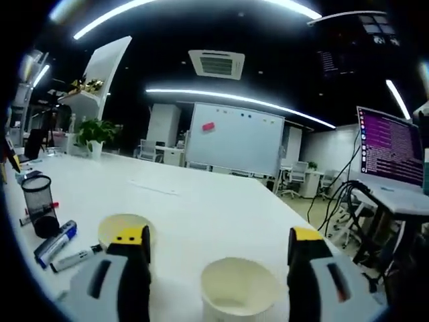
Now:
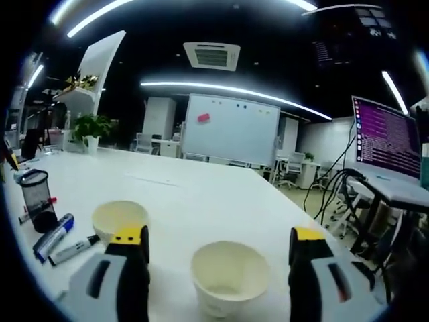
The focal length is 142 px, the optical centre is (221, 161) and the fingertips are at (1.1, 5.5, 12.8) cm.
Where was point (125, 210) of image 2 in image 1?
[130, 221]
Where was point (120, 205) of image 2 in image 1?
[125, 218]
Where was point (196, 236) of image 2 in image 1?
[201, 248]
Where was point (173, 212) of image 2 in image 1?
[178, 224]
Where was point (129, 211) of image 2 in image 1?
[133, 222]
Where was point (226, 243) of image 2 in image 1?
[234, 259]
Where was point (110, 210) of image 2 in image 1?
[115, 222]
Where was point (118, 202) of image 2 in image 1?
[123, 215]
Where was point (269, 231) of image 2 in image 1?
[273, 242]
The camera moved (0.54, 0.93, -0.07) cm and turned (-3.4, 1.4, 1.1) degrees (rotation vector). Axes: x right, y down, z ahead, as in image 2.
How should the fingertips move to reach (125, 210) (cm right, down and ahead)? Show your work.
In image 1: (130, 221)
Lens distortion: too large to triangulate
Estimated depth ≈ 14.5 cm
Right of the camera ≈ -12.4 cm
Down from the camera ≈ 6.4 cm
Offset = (right, down, depth) − fingertips = (-12.4, 6.4, 14.5) − (1.1, 5.5, 12.8) = (-13.5, 0.9, 1.7) cm
Is that point where the fingertips would close? no
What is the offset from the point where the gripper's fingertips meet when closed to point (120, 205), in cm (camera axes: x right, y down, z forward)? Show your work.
In image 1: (125, 218)
Lens distortion: too large to triangulate
Estimated depth ≈ 14.3 cm
Right of the camera ≈ -13.1 cm
Down from the camera ≈ 5.8 cm
Offset = (right, down, depth) − fingertips = (-13.1, 5.8, 14.3) − (1.1, 5.5, 12.8) = (-14.2, 0.3, 1.5) cm
Is that point where the fingertips would close? no
